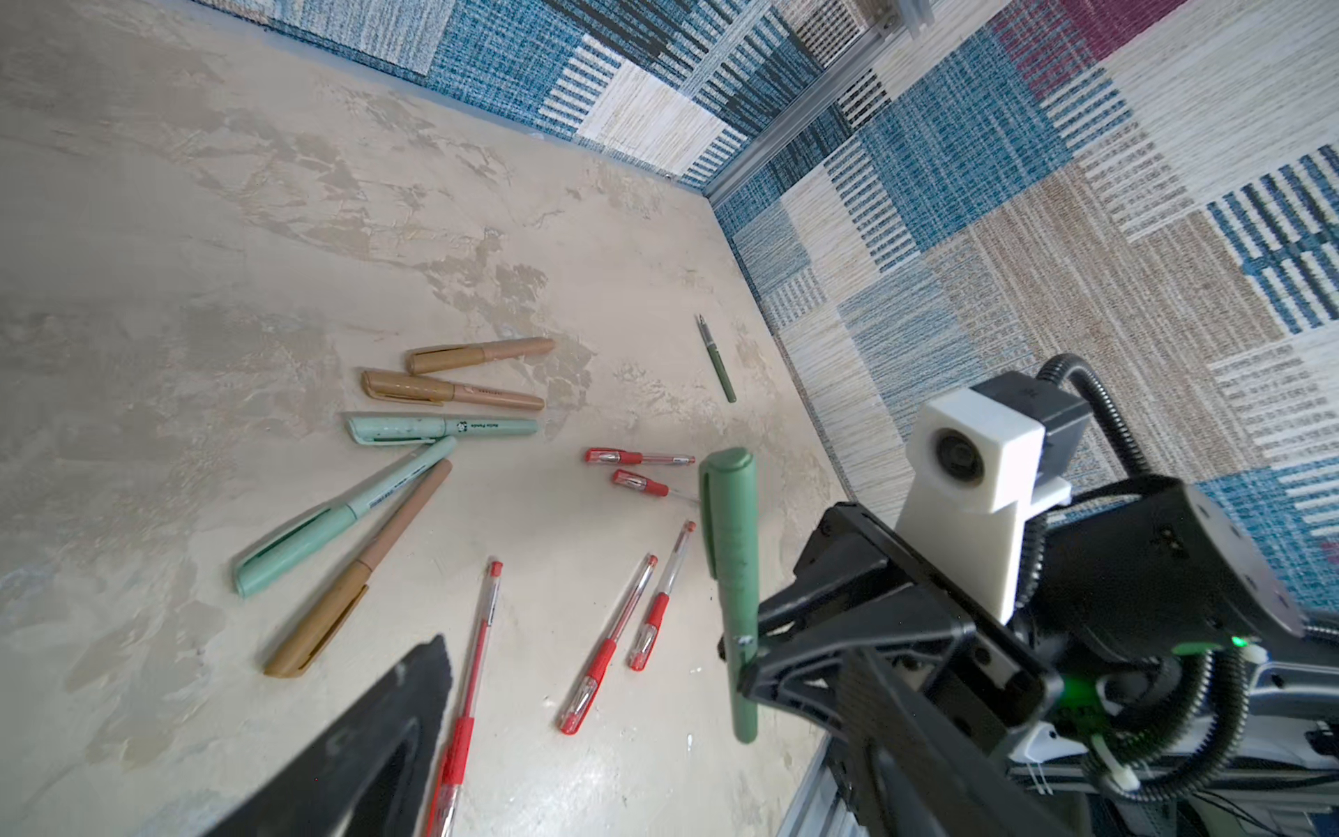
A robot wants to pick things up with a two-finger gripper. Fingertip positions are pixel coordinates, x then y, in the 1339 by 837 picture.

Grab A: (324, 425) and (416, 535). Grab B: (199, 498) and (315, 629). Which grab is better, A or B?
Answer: A

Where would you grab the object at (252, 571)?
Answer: [[335, 409], [437, 519]]

